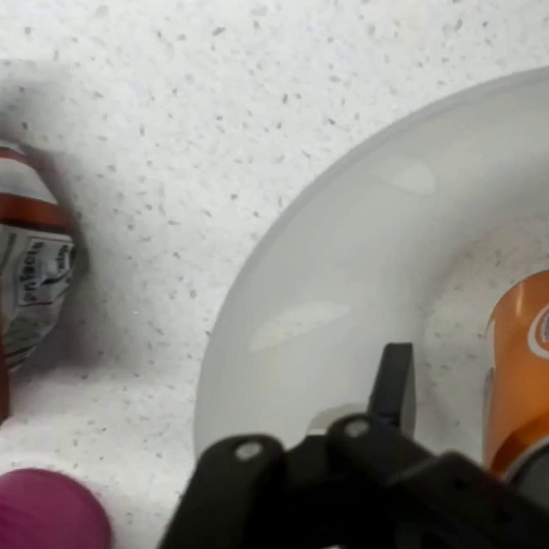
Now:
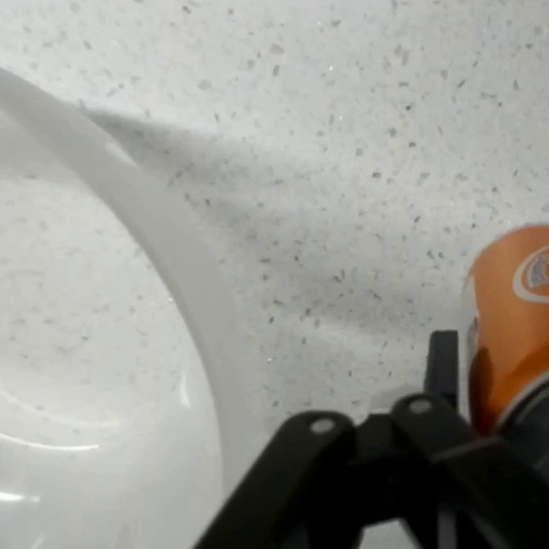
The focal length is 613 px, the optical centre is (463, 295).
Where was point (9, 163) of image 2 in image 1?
[542, 202]
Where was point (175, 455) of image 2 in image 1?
out of view
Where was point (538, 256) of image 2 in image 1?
moved
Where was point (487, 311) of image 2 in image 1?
moved
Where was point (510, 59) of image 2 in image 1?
out of view
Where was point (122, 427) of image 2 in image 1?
out of view
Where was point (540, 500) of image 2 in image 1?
on the gripper
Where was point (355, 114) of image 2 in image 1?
out of view
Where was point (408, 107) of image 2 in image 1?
out of view
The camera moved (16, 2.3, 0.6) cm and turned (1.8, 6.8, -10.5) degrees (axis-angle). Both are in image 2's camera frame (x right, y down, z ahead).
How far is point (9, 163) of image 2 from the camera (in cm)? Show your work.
Match in image 1: (542, 202)
Lens distortion: small
With the camera's turn undone = (542, 202) rotated by (-1.8, -6.8, 10.5) degrees = (483, 231)
Parallax in x = 483 − 9 = 474 px
Pixels from centre = 483 − 463 = 20 px
Depth = (focal length × move right − pixels from centre × move ahead) ÷ parallax = (613 × 16 − 20 × 0.6) ÷ 474 = (9808 − 12) ÷ 474 = 9796 ÷ 474 = 20.7 cm
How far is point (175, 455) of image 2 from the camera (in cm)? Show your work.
Match in image 1: out of view, so can't triangulate
Depth ≈ 23.2 cm
